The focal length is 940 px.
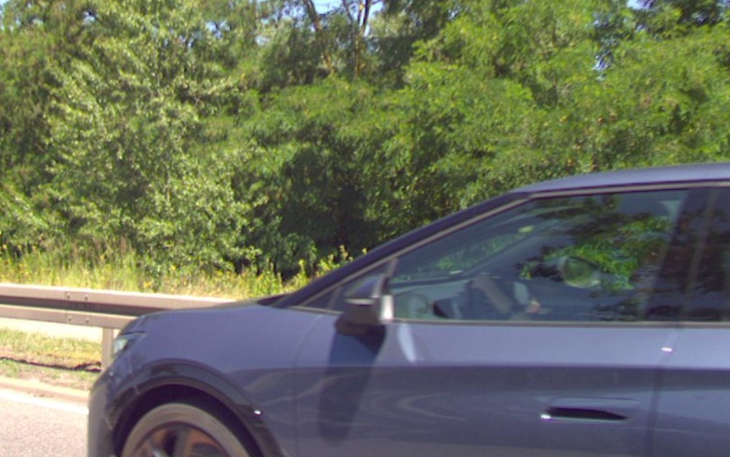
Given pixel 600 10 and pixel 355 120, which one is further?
pixel 355 120

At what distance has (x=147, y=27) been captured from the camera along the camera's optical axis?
680 inches

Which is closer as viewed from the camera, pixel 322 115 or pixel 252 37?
pixel 322 115

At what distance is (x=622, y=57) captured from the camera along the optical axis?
17.5 m

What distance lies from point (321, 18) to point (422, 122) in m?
6.85

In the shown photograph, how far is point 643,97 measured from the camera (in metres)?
14.9

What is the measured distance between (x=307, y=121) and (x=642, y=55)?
6643 mm

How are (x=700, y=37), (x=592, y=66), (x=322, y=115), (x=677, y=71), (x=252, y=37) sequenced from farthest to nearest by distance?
(x=252, y=37) > (x=322, y=115) > (x=592, y=66) > (x=700, y=37) > (x=677, y=71)

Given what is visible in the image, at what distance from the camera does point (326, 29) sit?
2482cm

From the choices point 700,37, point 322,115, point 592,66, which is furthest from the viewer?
point 322,115

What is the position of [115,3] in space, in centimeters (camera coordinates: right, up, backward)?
(-492, 436, -1798)

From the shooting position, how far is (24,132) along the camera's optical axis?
99.5 ft

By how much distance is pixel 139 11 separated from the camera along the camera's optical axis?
1838cm

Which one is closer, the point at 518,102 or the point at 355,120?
the point at 518,102

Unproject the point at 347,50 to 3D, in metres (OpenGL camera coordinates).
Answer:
(-0.56, 4.89, -26.94)

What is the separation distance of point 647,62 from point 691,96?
1.44 metres

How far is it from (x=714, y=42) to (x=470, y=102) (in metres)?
3.64

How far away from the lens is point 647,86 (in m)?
14.6

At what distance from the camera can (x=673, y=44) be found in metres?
16.8

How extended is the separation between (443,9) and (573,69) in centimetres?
683

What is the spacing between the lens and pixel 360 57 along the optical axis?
23.9 m

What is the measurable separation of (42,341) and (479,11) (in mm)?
11109

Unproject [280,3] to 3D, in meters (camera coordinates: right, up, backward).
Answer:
(-2.35, 6.10, -26.07)
